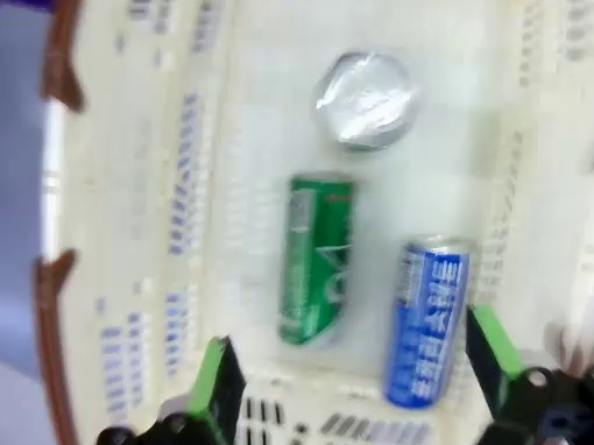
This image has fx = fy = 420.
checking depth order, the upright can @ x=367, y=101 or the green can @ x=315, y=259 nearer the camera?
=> upright can
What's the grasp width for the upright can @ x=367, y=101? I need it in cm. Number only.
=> 5.1
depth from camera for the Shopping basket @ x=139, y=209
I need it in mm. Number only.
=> 243
